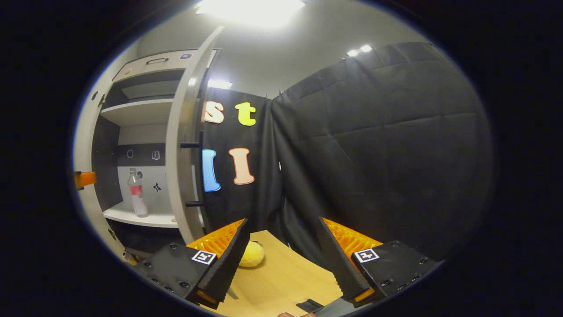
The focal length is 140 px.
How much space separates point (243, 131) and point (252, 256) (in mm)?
1077

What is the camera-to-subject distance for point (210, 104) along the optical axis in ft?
3.19

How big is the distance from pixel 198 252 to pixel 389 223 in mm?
815

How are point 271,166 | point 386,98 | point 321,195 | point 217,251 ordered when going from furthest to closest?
1. point 271,166
2. point 321,195
3. point 386,98
4. point 217,251

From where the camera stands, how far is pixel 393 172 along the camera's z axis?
52.1 cm

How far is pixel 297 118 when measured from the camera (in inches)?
42.00

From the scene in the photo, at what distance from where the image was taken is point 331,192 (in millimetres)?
827

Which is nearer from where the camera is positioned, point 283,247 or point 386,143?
point 386,143

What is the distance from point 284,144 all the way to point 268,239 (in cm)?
87.2

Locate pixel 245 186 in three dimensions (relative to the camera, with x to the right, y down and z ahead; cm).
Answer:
(-29.4, 22.6, 107.7)

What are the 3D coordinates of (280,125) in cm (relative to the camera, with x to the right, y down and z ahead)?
(-1.9, -38.1, 125.5)

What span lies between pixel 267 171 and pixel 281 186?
194 millimetres

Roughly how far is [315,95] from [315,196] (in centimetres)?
83.3

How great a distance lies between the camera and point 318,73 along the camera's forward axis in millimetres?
871

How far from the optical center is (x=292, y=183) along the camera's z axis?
1108 millimetres

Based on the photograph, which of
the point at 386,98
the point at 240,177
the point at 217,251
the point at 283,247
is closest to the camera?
the point at 217,251

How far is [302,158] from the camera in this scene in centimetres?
102.7

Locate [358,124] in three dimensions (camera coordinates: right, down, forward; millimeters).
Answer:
(423, -238, 674)

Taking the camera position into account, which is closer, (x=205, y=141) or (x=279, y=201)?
(x=205, y=141)

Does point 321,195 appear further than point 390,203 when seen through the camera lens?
Yes

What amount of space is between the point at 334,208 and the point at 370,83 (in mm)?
894

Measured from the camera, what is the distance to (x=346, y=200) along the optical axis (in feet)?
2.42

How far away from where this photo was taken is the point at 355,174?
701mm
